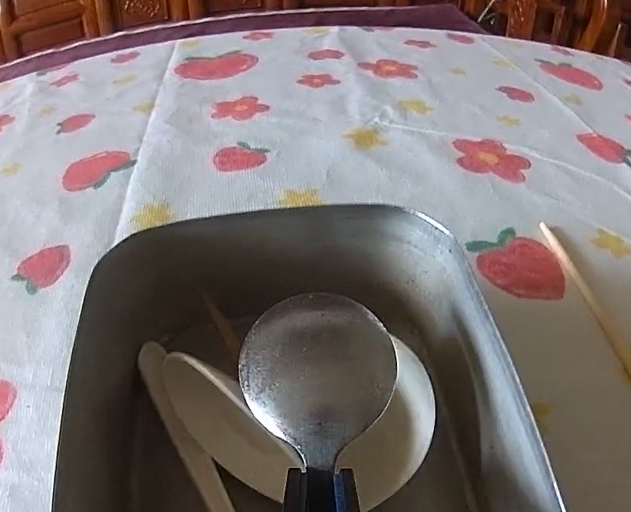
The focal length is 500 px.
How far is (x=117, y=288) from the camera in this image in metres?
0.158

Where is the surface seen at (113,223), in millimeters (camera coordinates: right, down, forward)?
(-112, -22, 262)

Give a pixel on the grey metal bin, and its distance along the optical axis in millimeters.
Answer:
(508,379), 122 millimeters

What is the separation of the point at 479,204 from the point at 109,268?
202mm

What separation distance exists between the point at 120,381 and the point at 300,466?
7.2 centimetres

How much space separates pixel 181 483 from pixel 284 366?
6.2 cm

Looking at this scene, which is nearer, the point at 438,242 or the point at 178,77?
the point at 438,242

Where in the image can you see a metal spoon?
(318, 366)

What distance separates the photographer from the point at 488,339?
0.447 feet

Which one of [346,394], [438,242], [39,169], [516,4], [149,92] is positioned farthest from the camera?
[516,4]

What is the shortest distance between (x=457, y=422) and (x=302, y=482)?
0.077m

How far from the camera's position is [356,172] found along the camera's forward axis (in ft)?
0.962

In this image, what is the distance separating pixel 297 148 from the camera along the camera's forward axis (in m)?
0.316

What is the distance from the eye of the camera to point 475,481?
0.479 feet

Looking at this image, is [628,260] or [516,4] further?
[516,4]

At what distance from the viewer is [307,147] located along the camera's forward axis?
0.316m

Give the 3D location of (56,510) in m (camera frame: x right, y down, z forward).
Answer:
(-0.061, 0.056, 0.092)

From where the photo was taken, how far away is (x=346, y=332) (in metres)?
0.138

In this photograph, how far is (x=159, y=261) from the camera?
17.1cm
